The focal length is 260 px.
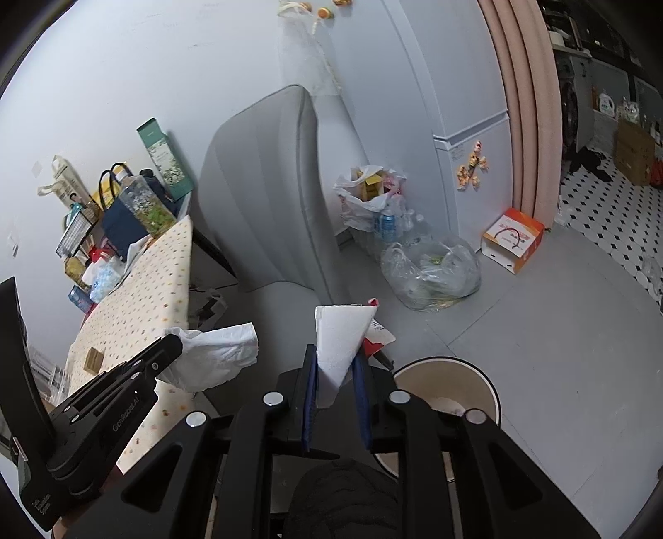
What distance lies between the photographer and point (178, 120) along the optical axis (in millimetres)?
716

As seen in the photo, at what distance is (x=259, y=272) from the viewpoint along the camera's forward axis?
2.347 ft

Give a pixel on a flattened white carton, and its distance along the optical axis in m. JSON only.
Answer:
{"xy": [340, 332], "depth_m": 0.112}

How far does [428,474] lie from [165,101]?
117.3 centimetres

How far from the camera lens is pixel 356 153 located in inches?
43.53

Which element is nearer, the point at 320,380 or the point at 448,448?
the point at 448,448

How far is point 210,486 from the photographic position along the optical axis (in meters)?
0.048

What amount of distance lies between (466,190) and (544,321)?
0.577m

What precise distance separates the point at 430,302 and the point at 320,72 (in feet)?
3.427

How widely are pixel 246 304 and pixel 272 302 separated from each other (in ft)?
0.320

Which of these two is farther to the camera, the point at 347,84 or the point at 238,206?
the point at 347,84

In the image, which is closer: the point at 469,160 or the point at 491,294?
the point at 469,160

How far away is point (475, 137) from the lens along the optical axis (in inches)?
25.65

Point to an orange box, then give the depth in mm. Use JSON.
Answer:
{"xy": [514, 241], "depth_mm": 851}

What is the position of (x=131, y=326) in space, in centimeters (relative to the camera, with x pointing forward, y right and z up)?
(34.0, -35.1, -7.3)

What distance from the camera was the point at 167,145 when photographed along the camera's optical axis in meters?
0.703

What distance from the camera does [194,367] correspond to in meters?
0.180

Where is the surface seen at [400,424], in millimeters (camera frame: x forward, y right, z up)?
(68, 21, -43)

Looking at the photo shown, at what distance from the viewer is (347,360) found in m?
0.110
